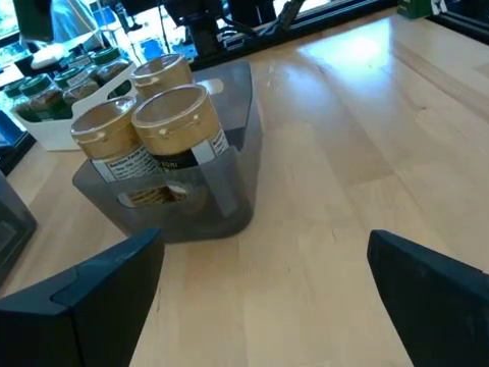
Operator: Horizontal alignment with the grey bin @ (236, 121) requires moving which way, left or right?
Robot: left
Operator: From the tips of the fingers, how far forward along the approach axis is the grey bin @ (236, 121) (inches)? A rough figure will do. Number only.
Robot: 10
